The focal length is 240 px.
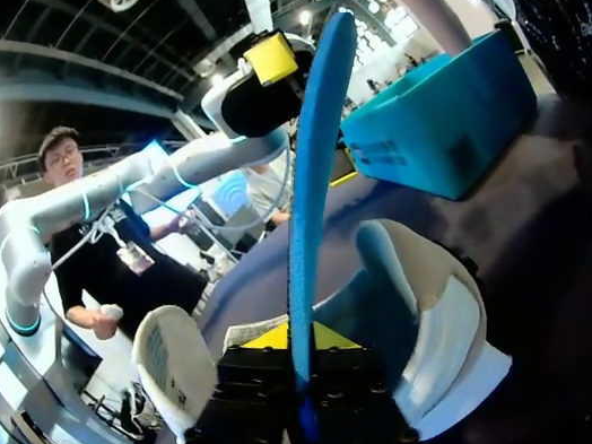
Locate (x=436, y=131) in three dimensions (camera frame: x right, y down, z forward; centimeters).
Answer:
(15.2, -10.1, 21.3)

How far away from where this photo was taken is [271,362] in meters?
0.072

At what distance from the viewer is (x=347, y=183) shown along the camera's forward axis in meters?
0.641

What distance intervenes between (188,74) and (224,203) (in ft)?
14.910

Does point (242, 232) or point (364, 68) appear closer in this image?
point (242, 232)

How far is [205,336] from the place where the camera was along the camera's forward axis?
20.89 inches

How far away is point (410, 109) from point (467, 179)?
0.111m

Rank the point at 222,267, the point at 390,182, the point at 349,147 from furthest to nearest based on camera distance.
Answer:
the point at 222,267
the point at 349,147
the point at 390,182

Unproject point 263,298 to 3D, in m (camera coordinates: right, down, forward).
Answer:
(-0.064, 0.151, 0.450)

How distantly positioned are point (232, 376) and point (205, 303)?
0.823 metres

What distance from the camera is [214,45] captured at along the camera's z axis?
4584 mm

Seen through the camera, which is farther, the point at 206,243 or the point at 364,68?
the point at 364,68

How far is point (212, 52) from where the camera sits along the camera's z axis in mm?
4797

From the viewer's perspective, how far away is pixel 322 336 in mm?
92

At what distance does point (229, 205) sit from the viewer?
327.7cm

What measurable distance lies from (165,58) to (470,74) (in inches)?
243.73

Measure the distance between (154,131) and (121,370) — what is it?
19.912ft

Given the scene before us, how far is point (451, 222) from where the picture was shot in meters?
0.227

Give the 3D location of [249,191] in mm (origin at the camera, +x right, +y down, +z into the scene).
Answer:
(-331, -217, 1653)

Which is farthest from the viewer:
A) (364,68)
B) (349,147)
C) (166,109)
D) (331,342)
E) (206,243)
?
(364,68)

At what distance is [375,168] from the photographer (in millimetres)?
454

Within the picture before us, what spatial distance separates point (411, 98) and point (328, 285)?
26.0 centimetres

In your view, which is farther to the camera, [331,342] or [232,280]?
[232,280]
